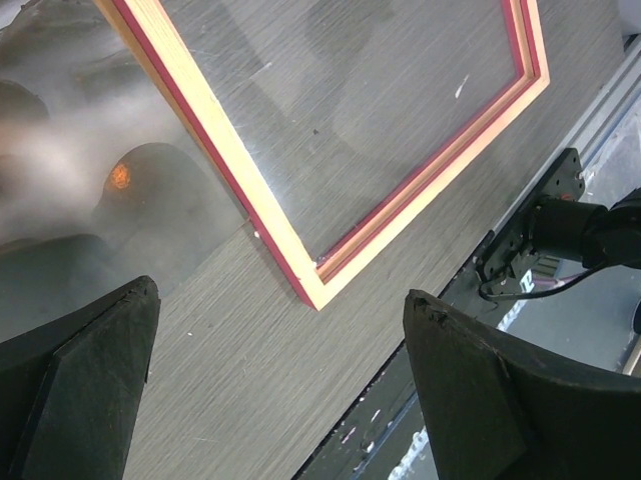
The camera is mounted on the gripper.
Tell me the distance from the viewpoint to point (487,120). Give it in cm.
~41.0 centimeters
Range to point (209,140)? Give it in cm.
~25.5 centimeters
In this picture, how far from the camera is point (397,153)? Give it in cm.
~36.4 centimeters
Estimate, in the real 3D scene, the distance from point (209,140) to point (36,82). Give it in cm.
~9.2 centimeters
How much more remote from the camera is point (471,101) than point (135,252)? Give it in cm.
~15.8 centimeters
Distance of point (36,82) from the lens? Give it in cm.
~20.2 centimeters
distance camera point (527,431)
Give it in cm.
~7.4 centimeters
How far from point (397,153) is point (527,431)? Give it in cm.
~30.9 centimeters
